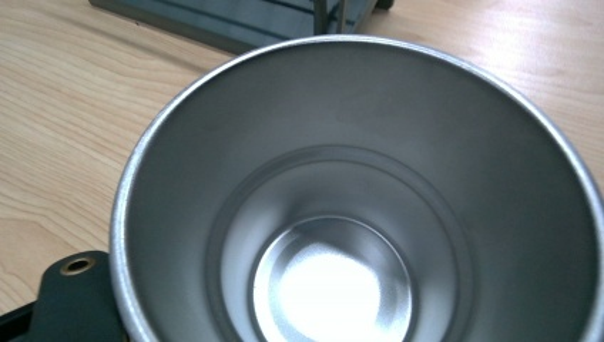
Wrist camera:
1. the depth at the point at 155,70 in cm?
20.9 centimeters
2. Let me know the depth of the point at 163,76. Answer in cm.
20.5 centimeters
3. the point at 408,14 further than 40 centimeters from cam
no
